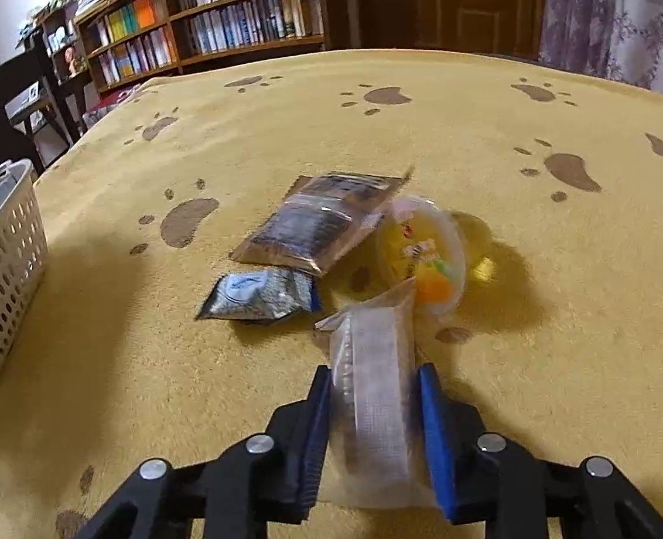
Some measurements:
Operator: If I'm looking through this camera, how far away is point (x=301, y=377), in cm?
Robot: Around 13.3 cm.
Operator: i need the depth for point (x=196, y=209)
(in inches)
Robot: Around 8.5 in.
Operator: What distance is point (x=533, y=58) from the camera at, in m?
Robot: Around 1.151 m.
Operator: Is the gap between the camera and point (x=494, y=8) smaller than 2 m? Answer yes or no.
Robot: Yes.
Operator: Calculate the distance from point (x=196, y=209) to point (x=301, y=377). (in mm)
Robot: Around 135 mm.
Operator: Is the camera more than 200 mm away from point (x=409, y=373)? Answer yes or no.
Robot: No.
